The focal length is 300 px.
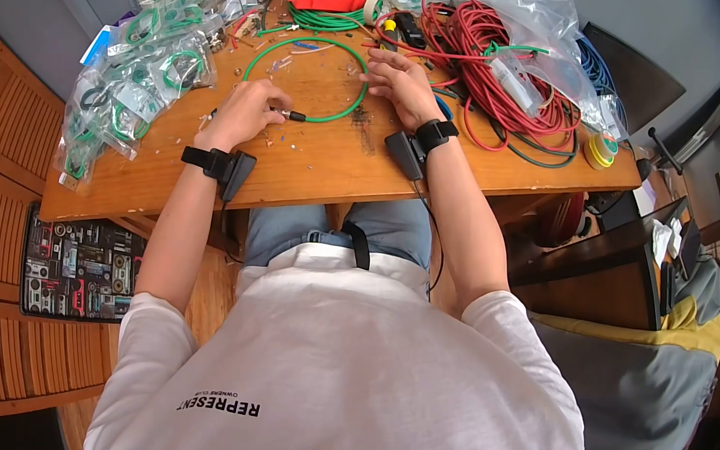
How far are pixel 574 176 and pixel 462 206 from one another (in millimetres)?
314

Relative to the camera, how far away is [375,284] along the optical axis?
429 millimetres

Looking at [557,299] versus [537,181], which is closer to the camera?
[537,181]

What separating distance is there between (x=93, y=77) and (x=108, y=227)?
34.39 inches

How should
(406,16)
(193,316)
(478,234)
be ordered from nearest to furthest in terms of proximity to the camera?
(478,234) → (406,16) → (193,316)

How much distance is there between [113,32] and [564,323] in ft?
4.087

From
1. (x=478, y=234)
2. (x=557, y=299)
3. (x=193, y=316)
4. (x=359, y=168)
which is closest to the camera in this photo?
(x=478, y=234)

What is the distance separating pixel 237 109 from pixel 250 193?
0.125 m

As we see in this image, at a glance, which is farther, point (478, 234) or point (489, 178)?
point (489, 178)

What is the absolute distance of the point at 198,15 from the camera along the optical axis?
0.401 m

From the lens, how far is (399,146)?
0.399 m

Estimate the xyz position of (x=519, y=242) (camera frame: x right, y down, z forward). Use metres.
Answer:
(0.735, 0.087, 1.224)

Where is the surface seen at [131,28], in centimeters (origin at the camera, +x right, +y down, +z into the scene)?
(-43.5, -38.9, 35.5)

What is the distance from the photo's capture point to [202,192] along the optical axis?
32.1cm

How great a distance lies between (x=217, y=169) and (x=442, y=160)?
0.289m

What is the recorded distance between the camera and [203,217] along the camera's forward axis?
336 mm

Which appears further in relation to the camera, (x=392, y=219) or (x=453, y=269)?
(x=392, y=219)

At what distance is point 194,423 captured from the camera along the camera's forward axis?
161 mm

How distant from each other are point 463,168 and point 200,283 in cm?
110.9

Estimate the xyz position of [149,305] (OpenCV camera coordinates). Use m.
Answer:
(-0.235, 0.095, 0.267)

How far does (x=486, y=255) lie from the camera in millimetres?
363

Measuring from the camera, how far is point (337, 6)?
501mm

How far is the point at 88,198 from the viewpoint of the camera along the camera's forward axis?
0.383m
